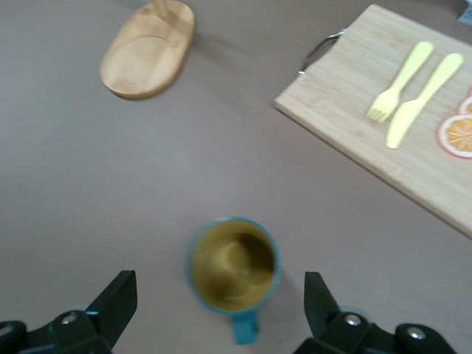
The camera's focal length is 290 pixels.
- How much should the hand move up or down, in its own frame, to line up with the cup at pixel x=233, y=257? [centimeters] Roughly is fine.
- 5cm down.
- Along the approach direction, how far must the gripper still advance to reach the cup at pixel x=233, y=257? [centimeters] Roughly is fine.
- 17cm.
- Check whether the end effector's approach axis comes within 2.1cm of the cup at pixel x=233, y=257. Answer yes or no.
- No.
